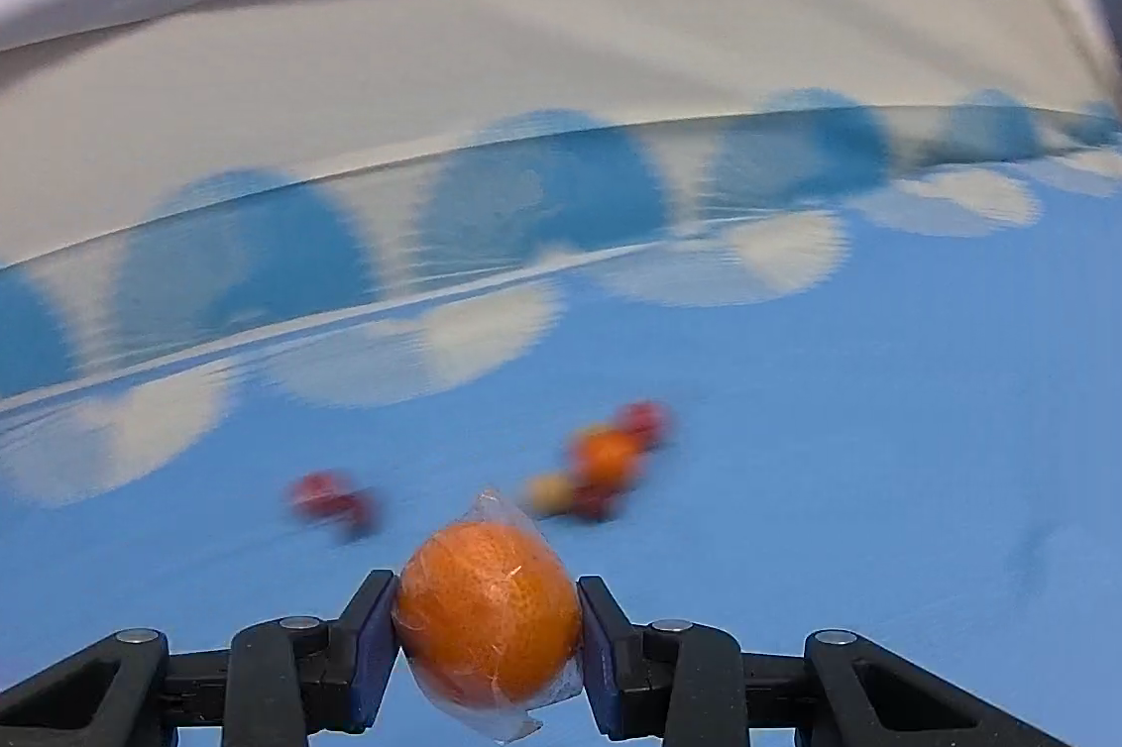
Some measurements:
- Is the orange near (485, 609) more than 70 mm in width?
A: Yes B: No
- B
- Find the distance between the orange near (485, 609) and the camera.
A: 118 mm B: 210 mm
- A
